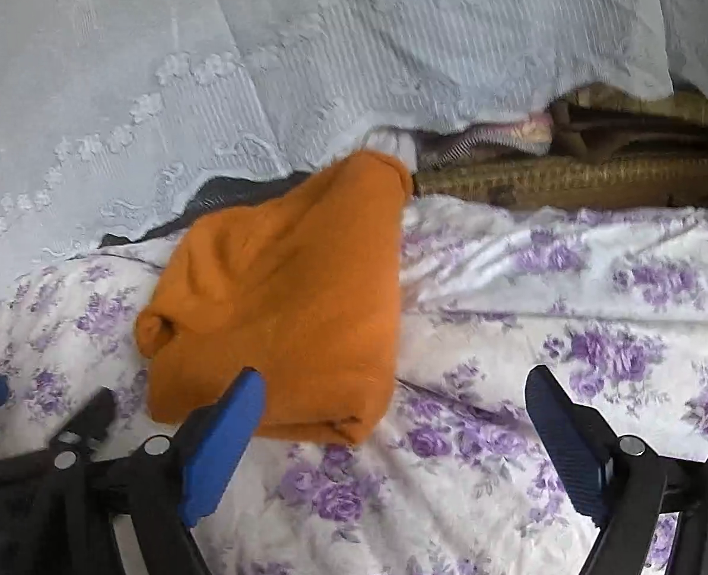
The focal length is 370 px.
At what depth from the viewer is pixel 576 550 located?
0.093m

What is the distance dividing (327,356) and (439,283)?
0.085 m

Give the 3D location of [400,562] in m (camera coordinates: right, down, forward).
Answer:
(0.014, 0.107, 0.112)

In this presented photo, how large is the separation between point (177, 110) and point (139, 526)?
0.460 meters

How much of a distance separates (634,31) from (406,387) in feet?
1.259

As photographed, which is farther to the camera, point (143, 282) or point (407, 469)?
point (143, 282)

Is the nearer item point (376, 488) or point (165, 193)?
point (376, 488)

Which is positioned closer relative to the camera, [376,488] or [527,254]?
[376,488]

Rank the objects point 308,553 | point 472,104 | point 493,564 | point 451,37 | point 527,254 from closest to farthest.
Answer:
point 493,564 → point 308,553 → point 527,254 → point 451,37 → point 472,104

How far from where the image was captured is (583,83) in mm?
273

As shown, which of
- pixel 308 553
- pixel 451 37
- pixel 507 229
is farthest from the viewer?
pixel 451 37

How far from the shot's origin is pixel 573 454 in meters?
0.071

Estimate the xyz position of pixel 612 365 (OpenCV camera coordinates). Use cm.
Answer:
(12.2, 3.9, 14.0)

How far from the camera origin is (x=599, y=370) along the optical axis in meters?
0.142

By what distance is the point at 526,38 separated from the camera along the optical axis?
26.4 centimetres

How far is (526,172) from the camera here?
33.8 centimetres

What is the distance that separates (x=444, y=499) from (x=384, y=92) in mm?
355

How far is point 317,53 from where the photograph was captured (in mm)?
326

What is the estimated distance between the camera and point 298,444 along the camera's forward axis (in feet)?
0.552

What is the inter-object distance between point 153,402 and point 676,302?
0.288 m

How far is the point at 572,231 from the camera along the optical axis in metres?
0.207

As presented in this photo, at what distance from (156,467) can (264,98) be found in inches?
15.79

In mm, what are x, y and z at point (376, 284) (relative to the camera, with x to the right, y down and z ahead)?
(10, -1, 168)
